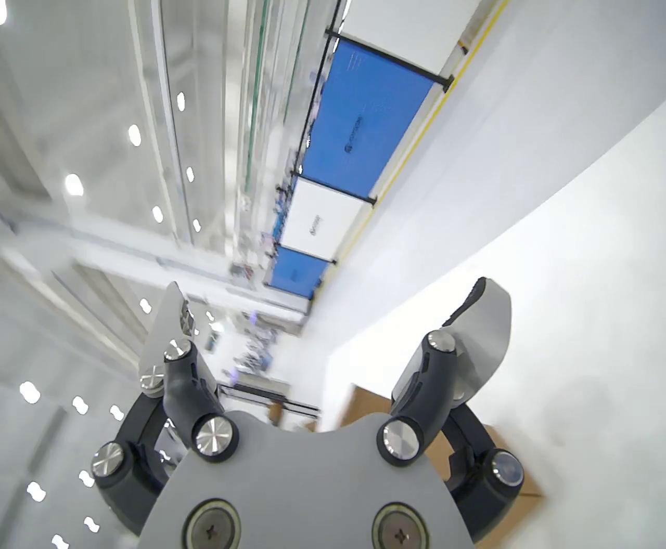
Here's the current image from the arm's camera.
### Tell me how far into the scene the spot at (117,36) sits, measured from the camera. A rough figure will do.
102 in

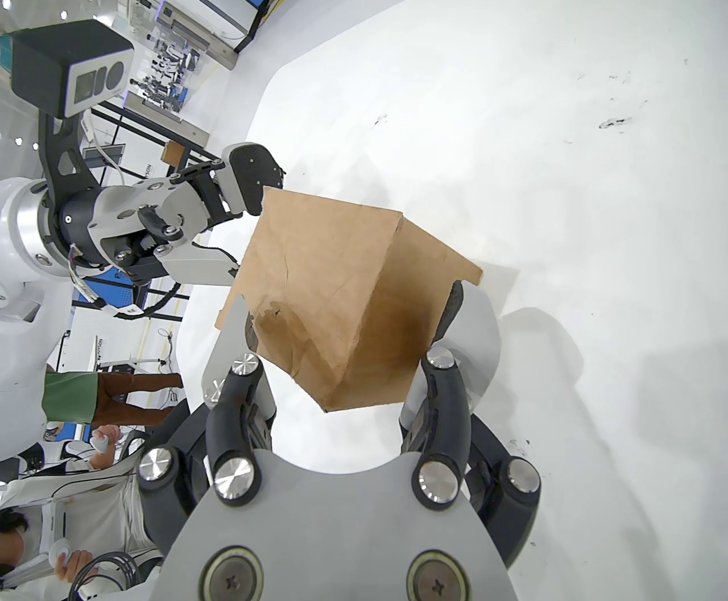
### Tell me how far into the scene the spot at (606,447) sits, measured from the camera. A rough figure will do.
4 in

